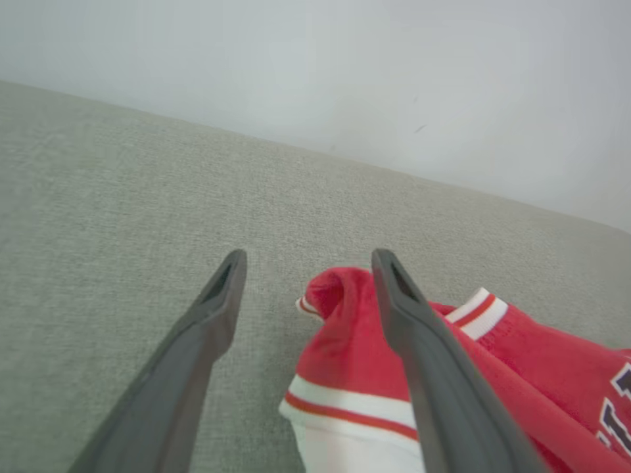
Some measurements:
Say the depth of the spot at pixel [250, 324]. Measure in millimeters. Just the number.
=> 152
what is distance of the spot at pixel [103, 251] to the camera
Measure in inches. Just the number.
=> 5.9
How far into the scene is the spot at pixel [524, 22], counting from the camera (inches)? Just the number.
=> 15.2
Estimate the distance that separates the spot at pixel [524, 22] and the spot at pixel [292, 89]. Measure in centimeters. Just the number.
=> 29.7
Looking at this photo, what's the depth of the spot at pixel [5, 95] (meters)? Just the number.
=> 0.214
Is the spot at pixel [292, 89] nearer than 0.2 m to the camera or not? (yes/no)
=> No
